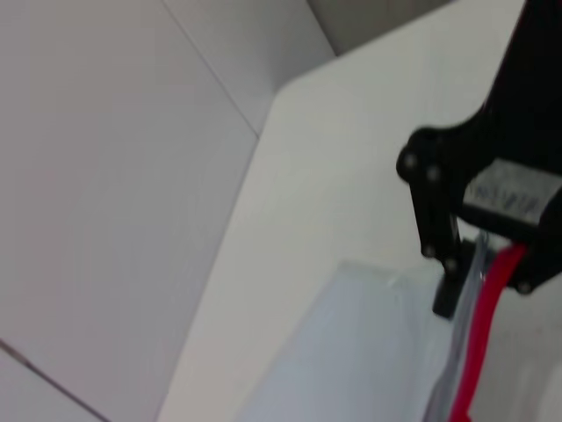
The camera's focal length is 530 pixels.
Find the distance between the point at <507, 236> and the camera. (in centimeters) 16.1 cm
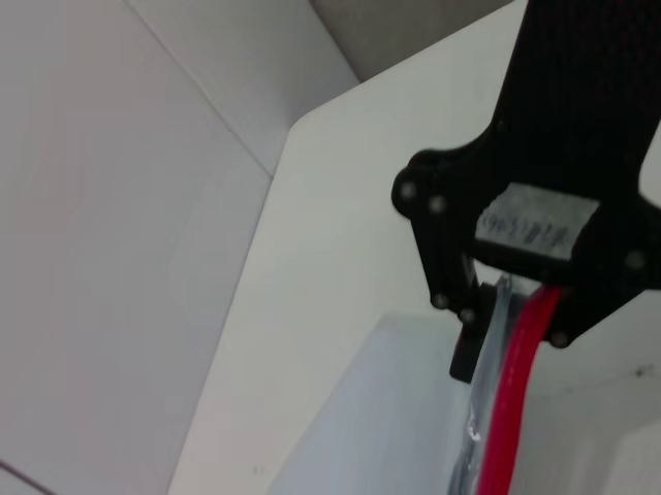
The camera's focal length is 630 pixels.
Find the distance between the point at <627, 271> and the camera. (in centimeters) 14.5 cm
